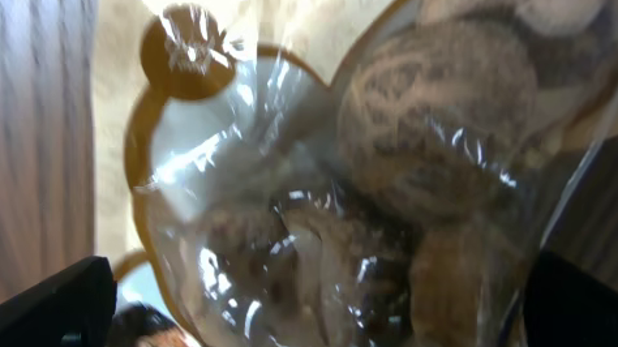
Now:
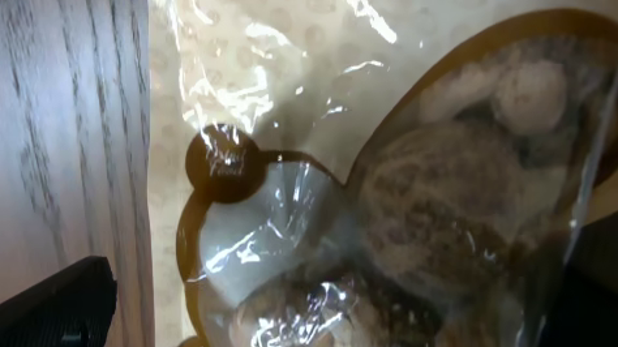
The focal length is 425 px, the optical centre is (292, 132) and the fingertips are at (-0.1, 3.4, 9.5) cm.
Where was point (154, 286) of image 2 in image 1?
[96, 193]
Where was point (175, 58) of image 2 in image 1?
out of view
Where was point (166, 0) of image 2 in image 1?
out of view
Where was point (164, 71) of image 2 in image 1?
out of view
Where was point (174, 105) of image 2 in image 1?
out of view
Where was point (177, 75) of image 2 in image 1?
out of view
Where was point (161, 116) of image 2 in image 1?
out of view
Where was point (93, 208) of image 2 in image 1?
[13, 90]
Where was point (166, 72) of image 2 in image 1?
out of view
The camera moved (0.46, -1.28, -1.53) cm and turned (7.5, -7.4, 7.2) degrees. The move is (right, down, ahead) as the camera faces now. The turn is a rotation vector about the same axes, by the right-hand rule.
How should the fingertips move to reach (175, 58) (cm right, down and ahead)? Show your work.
In image 1: out of view, so can't triangulate
Estimated depth ≈ 11.4 cm
Right of the camera = (x − centre x) × depth ÷ focal length = (175 − 292) × 11.4 ÷ 425 = -3.1 cm
Down from the camera = (y − centre y) × depth ÷ focal length = (58 − 132) × 11.4 ÷ 425 = -2.0 cm
From the fingertips = (right, down, depth) − fingertips = (-3.1, -2.0, 11.4) − (-0.1, 3.4, 9.5) = (-3.0, -5.4, 1.9) cm
Would the fingertips close on that exact spot? no
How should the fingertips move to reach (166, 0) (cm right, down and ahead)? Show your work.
In image 1: out of view, so can't triangulate
Estimated depth ≈ 11.1 cm
Right of the camera = (x − centre x) × depth ÷ focal length = (166 − 292) × 11.1 ÷ 425 = -3.3 cm
Down from the camera = (y − centre y) × depth ÷ focal length = (0 − 132) × 11.1 ÷ 425 = -3.4 cm
From the fingertips = (right, down, depth) − fingertips = (-3.3, -3.4, 11.1) − (-0.1, 3.4, 9.5) = (-3.2, -6.8, 1.6) cm
Would the fingertips close on that exact spot? no
